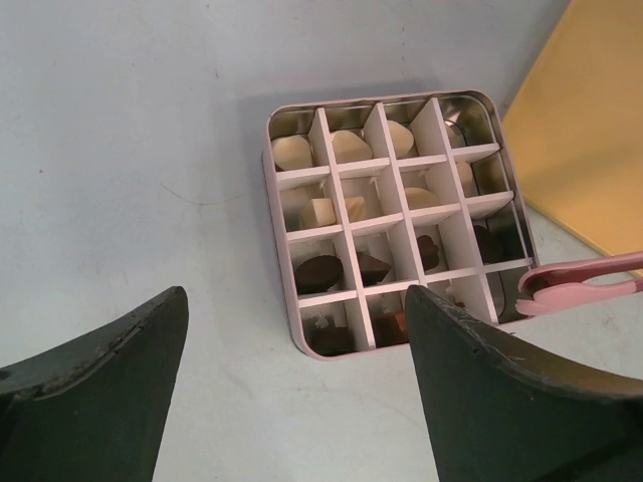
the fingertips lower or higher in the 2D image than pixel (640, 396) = higher
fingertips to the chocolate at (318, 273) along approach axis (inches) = 4.1
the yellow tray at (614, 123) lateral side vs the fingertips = right
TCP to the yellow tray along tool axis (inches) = 10.5
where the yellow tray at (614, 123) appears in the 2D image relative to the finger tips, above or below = above
